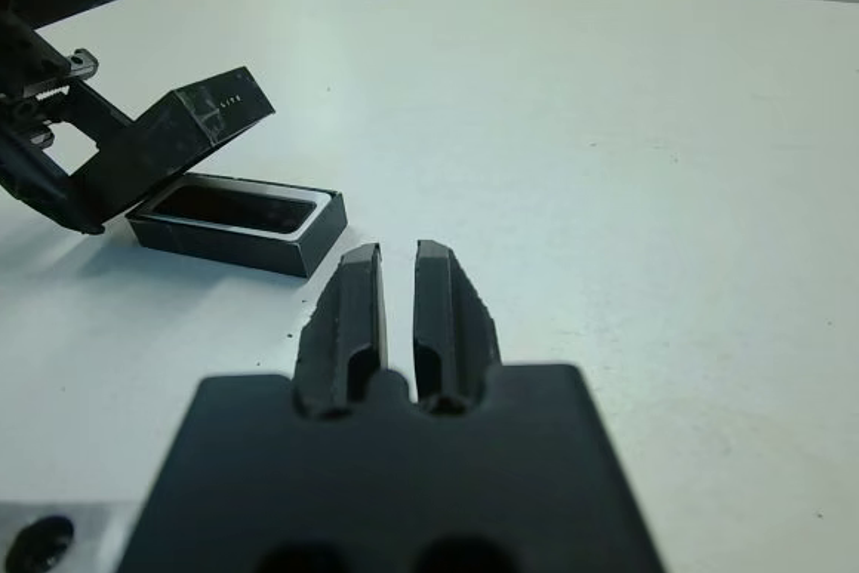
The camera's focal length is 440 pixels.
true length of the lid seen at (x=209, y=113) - 10 cm.
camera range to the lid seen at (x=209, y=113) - 20 cm.
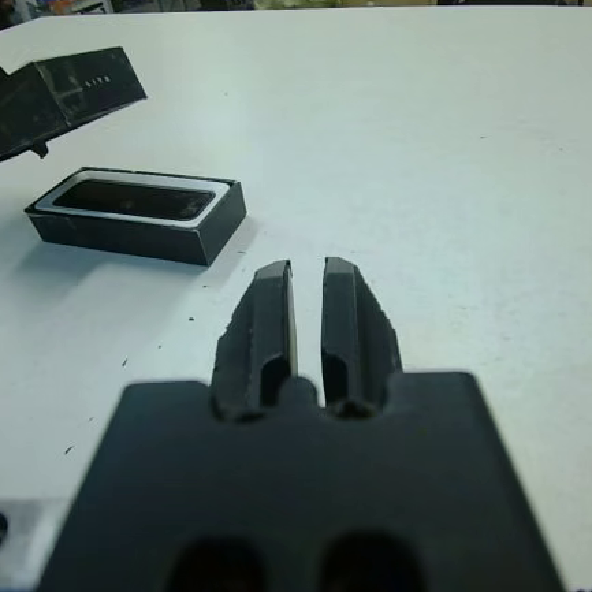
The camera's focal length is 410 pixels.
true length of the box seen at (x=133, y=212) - 11 cm.
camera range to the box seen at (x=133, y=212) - 20 cm.
